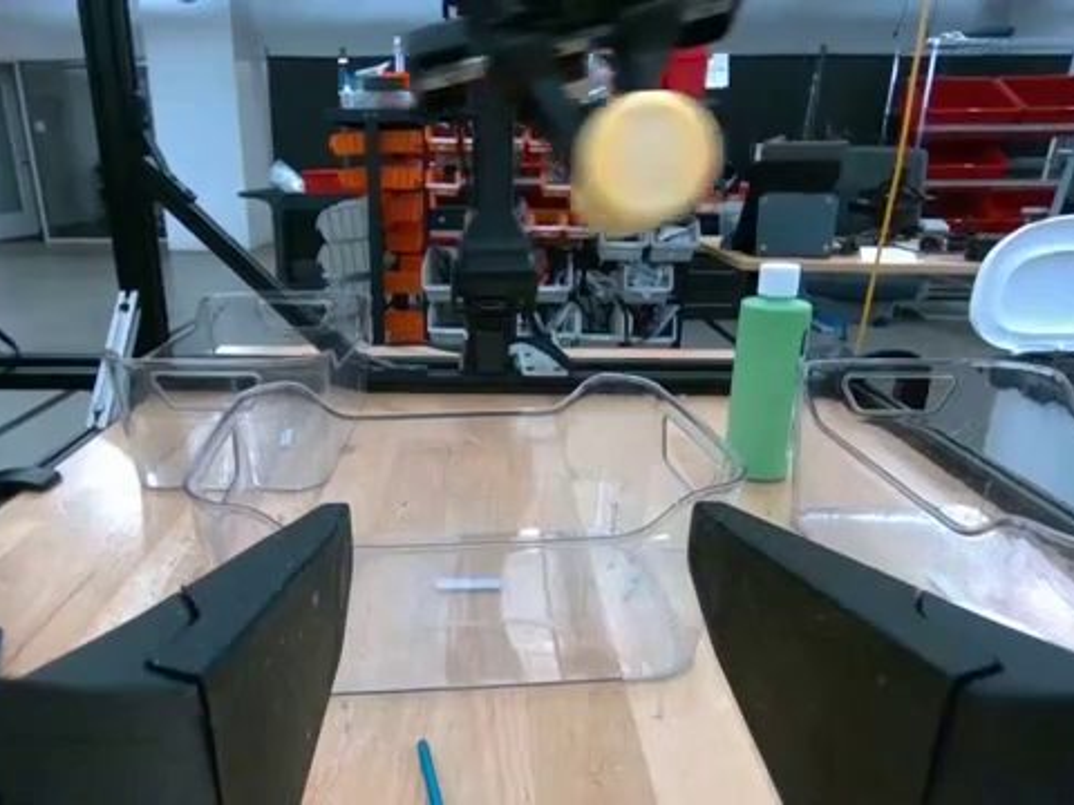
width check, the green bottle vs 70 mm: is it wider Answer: no
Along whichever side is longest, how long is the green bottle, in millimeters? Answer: 164 mm
